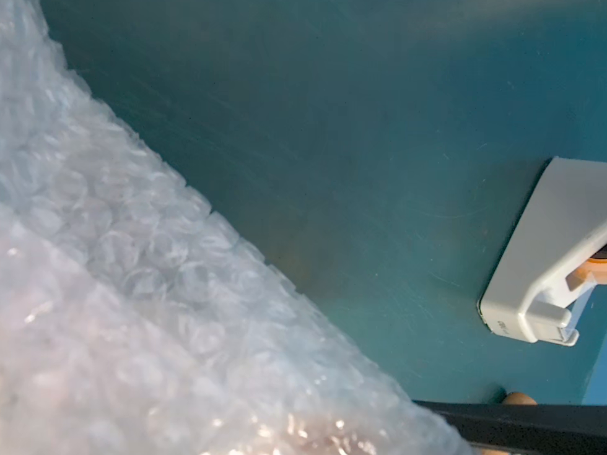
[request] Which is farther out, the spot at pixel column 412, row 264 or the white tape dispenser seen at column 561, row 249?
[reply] the white tape dispenser seen at column 561, row 249
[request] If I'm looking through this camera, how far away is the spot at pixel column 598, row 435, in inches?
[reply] 5.4 in
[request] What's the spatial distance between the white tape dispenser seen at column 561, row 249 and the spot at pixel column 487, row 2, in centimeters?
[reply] 14.9 cm
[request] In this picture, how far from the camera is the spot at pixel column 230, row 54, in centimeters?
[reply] 14.3 cm
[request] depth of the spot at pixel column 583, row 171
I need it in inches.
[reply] 12.9 in
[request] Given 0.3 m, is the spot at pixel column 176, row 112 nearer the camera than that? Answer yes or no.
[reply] yes
